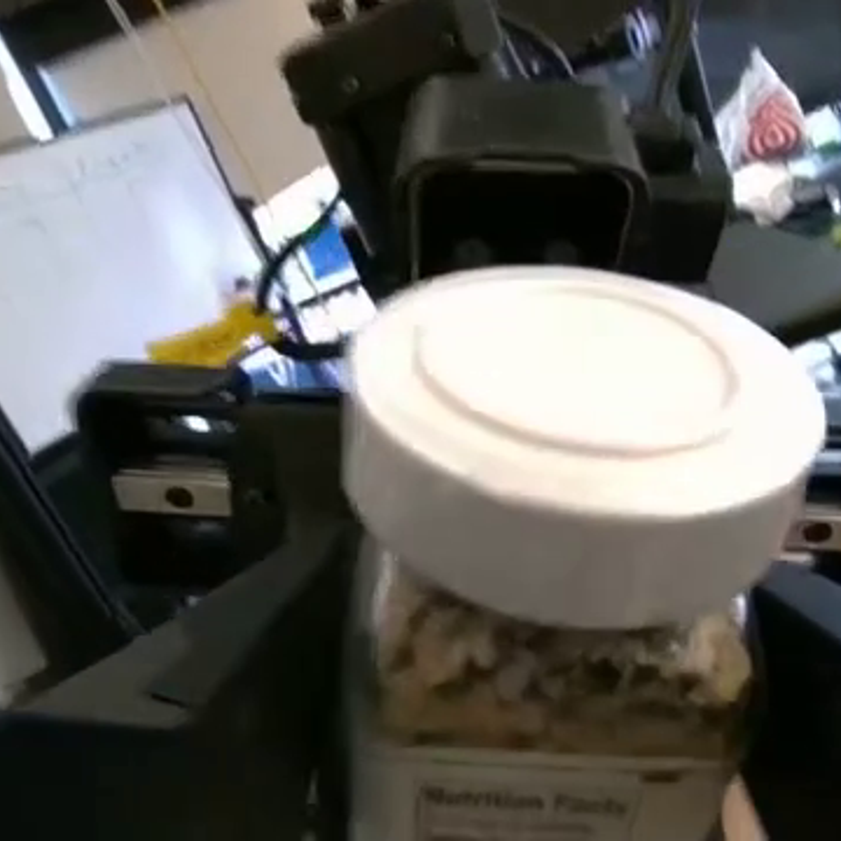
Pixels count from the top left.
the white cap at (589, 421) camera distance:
0.065 metres
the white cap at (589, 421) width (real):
0.040 metres
